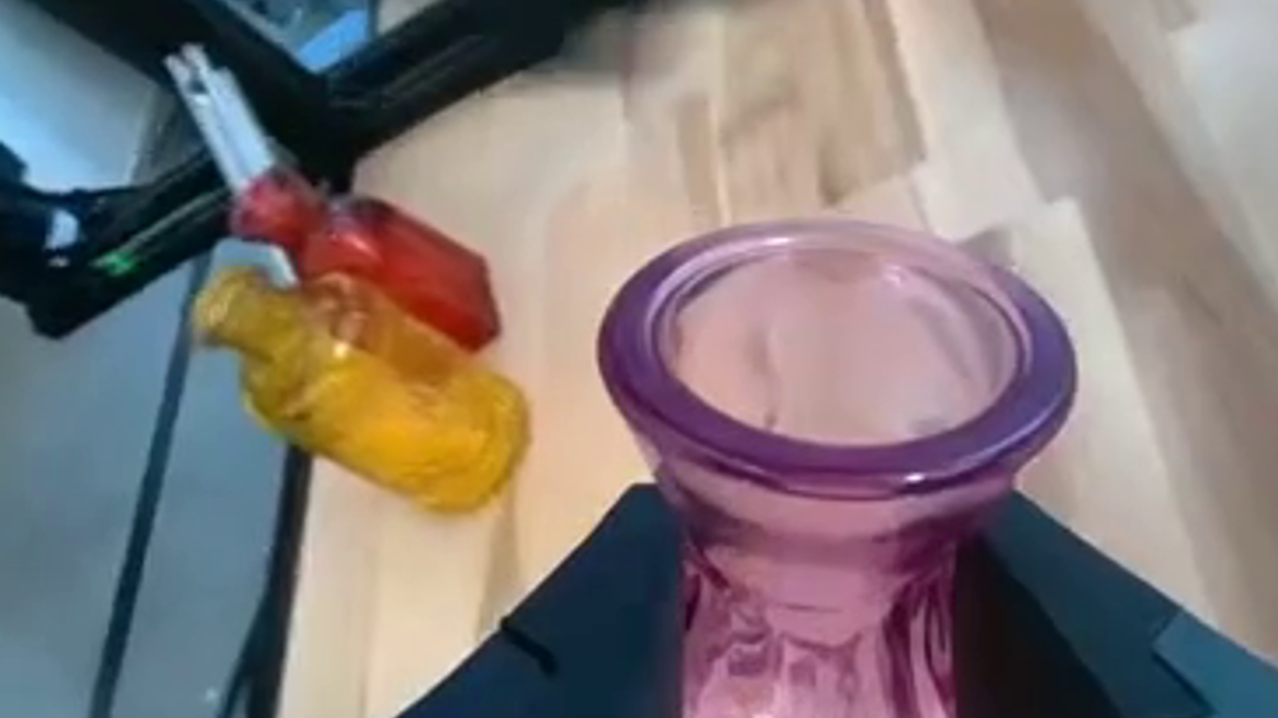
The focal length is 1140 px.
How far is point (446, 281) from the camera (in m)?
0.487
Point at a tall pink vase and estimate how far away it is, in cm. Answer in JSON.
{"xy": [835, 366], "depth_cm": 10.0}
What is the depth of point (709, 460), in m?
0.083
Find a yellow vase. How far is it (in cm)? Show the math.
Pixel: (362, 383)
Endpoints: (211, 284), (506, 481)
Size in the image = √((506 − 211)² + (481 − 284)²) = 355 px
Real size ≈ 13.3 cm
Distance from the camera = focal length × real size ÷ size in the image = 1140 × 13.3 ÷ 355 = 42.7 cm
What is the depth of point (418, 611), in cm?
45.1
